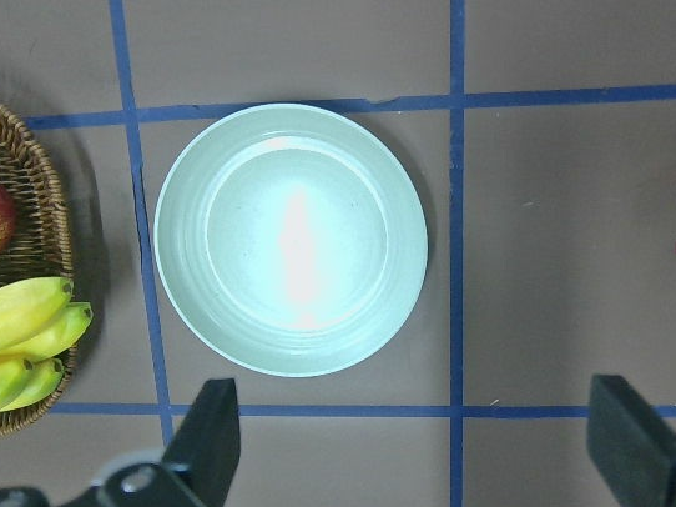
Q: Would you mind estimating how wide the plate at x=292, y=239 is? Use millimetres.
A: about 197 mm
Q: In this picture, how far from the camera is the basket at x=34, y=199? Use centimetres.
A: about 43.8 cm
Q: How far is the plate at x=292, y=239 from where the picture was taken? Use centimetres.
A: about 43.3 cm
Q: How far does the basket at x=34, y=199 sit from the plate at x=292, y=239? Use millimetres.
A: about 198 mm
